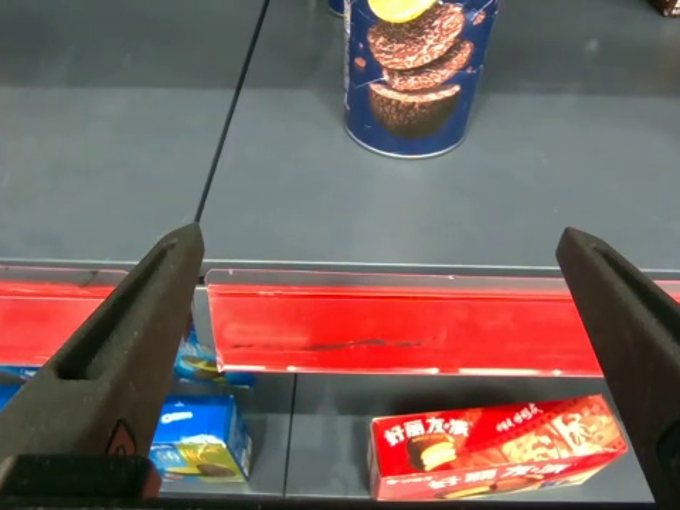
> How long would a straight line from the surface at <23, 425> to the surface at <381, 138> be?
19.1 cm
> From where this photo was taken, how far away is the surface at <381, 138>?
22.5 cm
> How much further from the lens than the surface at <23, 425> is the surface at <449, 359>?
13.6 cm
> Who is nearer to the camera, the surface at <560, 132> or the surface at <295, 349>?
The surface at <295, 349>
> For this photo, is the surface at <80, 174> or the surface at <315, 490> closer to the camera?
The surface at <80, 174>
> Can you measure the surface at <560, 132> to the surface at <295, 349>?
17.7 cm
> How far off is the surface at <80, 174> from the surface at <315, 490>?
42.1 cm
